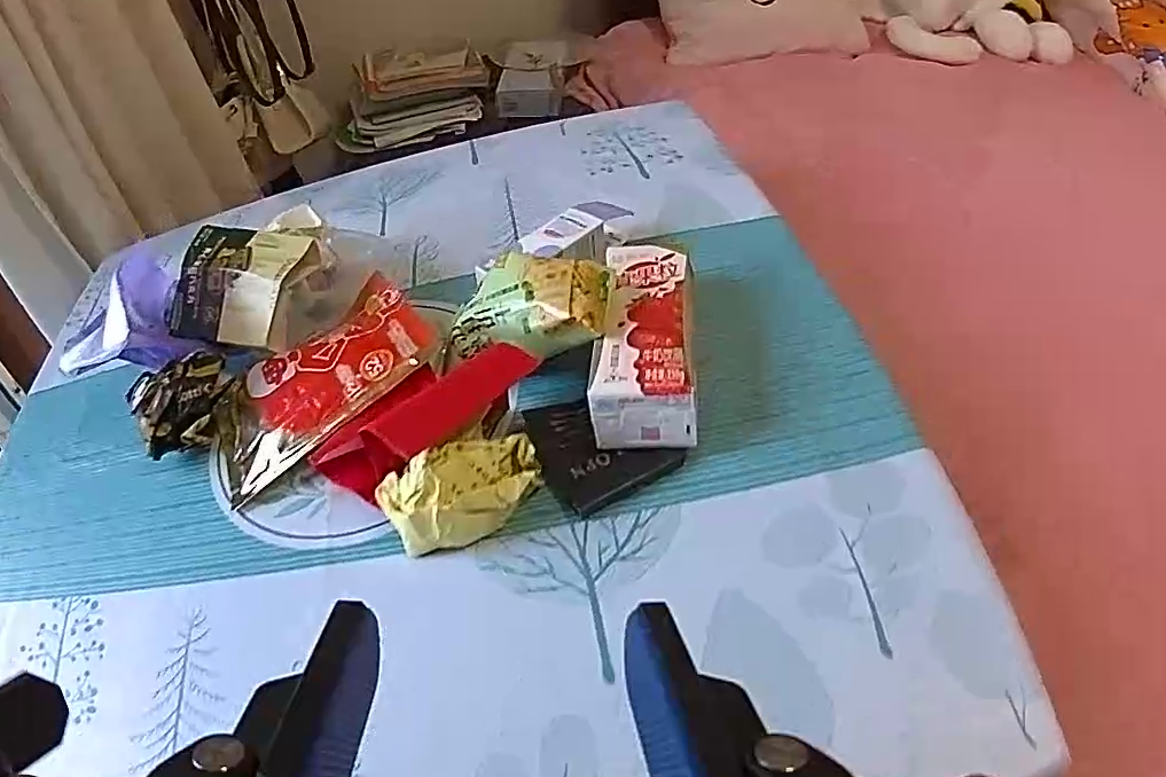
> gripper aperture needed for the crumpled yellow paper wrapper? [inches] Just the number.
2.1
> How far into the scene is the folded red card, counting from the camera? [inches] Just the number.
14.7
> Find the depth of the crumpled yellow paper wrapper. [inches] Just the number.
13.9
